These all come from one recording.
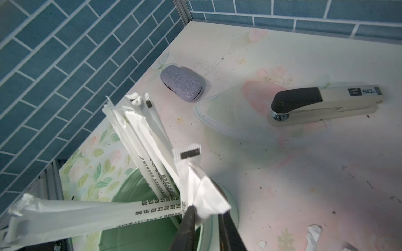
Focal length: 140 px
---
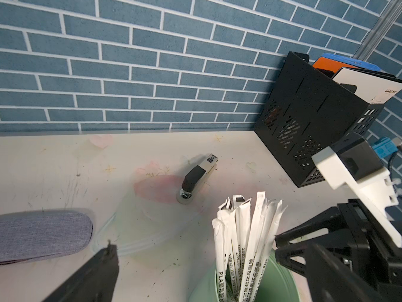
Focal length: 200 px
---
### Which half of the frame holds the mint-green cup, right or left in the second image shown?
Right.

